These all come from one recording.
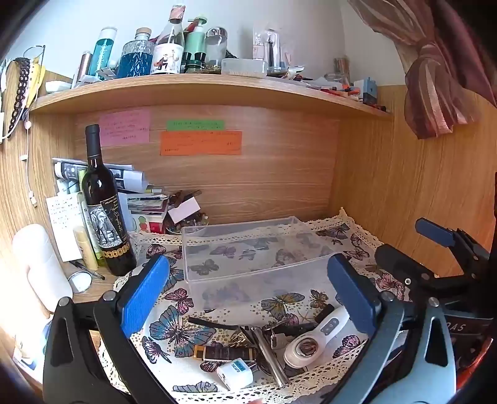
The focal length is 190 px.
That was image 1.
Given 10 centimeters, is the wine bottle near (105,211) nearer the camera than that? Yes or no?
no
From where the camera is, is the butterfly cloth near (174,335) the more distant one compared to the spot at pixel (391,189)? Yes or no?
no
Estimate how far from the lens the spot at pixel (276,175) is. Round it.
Somewhere near 54 centimeters.
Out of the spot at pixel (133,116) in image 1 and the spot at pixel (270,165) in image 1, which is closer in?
the spot at pixel (133,116) in image 1
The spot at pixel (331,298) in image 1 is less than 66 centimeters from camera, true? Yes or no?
yes
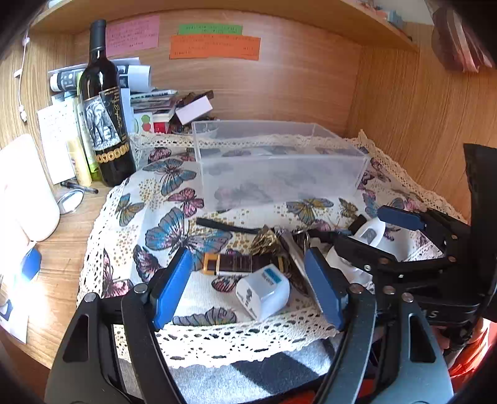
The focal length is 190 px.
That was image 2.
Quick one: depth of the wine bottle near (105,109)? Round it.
Roughly 19 centimeters.
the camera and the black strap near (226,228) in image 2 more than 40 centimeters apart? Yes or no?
no
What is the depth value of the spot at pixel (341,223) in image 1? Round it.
Depth: 54 centimeters.
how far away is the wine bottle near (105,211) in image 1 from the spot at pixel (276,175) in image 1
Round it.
Just about 44 centimeters.
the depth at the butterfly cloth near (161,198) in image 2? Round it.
I'd say 24 centimeters.
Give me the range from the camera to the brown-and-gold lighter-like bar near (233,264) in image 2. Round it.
I'd estimate 17 centimeters.
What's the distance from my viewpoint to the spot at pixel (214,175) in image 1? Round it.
It's roughly 49 centimeters from the lens.
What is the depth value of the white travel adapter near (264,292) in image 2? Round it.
I'd say 12 centimeters.
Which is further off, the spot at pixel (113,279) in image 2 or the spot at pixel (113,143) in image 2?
The more distant is the spot at pixel (113,143) in image 2.
